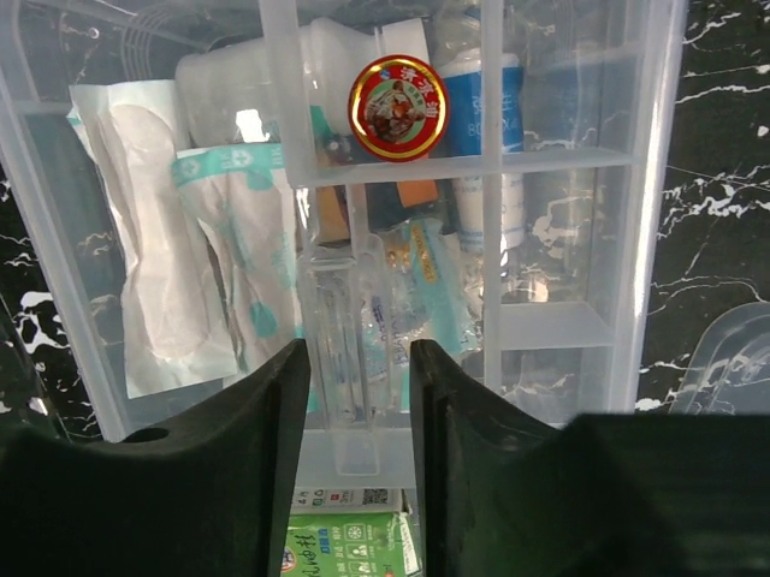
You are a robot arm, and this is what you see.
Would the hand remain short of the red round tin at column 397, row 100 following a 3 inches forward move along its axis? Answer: no
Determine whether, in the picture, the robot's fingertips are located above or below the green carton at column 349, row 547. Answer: In the picture, the robot's fingertips are above the green carton at column 349, row 547.
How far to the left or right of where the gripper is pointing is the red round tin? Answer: For the fingers to line up with the red round tin, the hand should shift 0.5 inches to the right.
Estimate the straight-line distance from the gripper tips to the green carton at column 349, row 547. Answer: Straight-line range from the fingertips to the green carton: 2.7 inches.
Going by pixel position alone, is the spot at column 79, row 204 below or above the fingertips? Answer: The spot at column 79, row 204 appears above the fingertips in the picture.
